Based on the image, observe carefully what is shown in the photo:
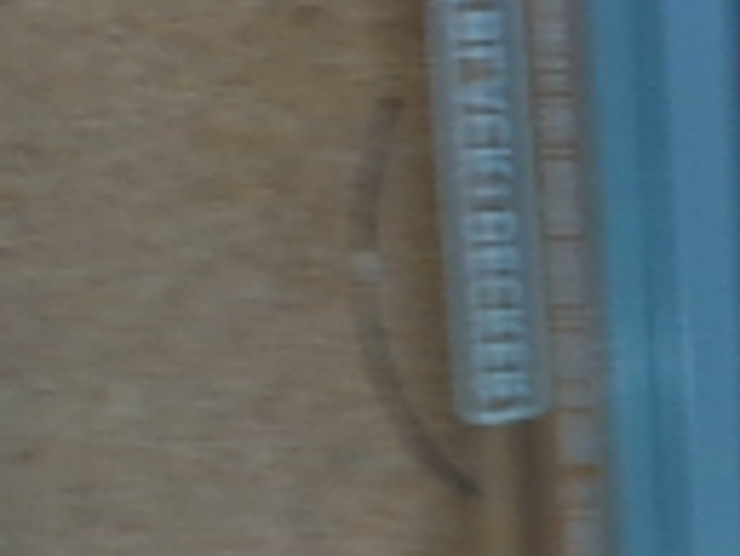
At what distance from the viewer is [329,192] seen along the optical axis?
0.300m

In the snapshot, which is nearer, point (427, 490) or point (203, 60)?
point (203, 60)

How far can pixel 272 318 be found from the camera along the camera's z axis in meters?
0.297

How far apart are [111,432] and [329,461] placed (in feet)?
0.134

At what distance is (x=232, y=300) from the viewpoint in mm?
293

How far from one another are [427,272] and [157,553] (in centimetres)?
6.8

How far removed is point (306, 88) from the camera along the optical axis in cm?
29.6

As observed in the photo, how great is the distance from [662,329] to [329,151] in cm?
7.4

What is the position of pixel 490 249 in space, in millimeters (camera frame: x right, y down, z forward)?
(17, -4, 244)

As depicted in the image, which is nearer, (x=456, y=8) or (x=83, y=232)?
(x=456, y=8)

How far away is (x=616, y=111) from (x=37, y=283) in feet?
0.310

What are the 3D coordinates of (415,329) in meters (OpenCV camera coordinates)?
(0.008, 0.009, 0.312)

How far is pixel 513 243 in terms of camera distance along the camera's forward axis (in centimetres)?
24.4

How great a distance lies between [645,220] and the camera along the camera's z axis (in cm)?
24.9

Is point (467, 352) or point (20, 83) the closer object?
point (467, 352)

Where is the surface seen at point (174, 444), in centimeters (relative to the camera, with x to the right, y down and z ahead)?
(-3.2, 2.7, 29.1)

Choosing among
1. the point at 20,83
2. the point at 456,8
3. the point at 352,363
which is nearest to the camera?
the point at 456,8

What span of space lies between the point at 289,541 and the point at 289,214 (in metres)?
0.057

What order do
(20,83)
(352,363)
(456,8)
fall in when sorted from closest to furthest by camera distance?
(456,8), (20,83), (352,363)

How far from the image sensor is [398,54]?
0.304m

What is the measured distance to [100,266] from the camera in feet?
0.922

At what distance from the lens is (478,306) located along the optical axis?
24.4cm

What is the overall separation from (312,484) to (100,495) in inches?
1.52
